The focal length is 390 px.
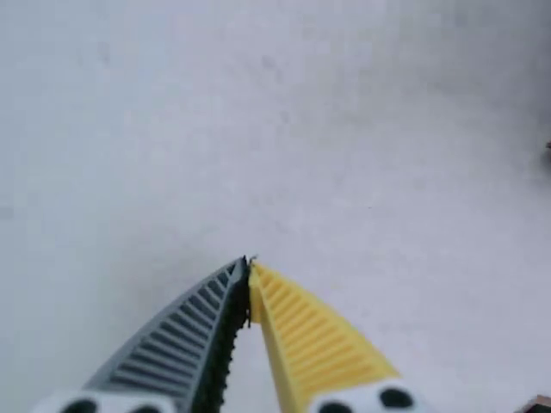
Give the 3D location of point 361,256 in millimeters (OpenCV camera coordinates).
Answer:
(47, 27, 217)

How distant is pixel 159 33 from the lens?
0.873ft

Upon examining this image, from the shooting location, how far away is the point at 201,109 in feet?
0.833

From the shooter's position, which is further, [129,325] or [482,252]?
[129,325]

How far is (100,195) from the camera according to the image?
0.284 meters

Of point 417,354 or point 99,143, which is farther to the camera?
point 99,143

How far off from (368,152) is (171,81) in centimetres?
14.1

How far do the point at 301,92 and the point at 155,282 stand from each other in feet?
0.521

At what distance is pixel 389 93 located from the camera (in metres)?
0.211

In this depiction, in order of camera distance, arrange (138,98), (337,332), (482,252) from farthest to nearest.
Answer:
(138,98) → (482,252) → (337,332)

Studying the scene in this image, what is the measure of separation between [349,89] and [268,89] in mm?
50

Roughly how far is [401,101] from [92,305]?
252mm

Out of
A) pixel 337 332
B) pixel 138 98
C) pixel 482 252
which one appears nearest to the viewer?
pixel 337 332

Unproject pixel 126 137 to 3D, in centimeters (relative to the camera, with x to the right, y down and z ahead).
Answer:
(-10.7, -5.0, 27.6)

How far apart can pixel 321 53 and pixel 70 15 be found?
20.5 centimetres

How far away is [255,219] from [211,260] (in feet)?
0.134

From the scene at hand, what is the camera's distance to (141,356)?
0.087 meters

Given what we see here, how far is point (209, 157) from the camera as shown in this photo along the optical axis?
251mm

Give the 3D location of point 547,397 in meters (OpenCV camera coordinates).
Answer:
(0.131, 0.091, 0.186)

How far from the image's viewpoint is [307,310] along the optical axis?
0.107 m

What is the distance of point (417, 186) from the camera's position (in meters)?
0.206

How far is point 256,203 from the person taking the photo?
240 millimetres
